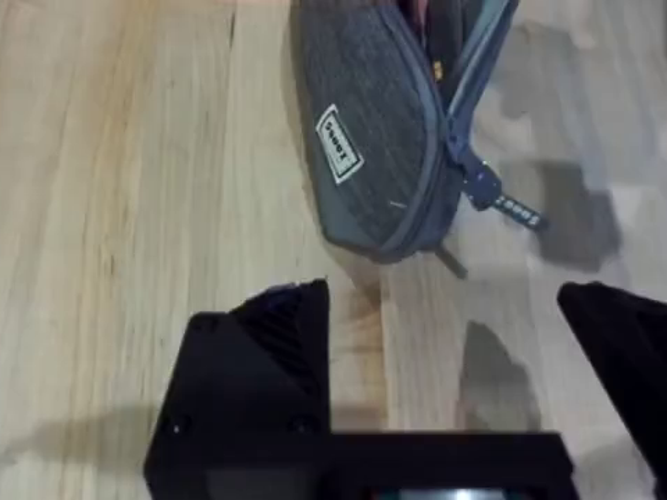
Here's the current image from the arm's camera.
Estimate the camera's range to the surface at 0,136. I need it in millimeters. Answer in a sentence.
The camera sees the surface at 0,136 at a depth of 285 millimeters.
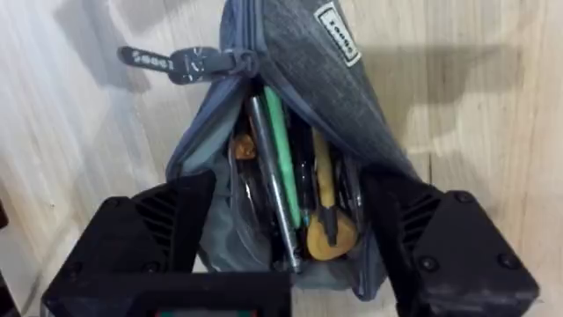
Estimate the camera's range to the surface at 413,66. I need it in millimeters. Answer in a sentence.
The camera sees the surface at 413,66 at a depth of 225 millimeters.
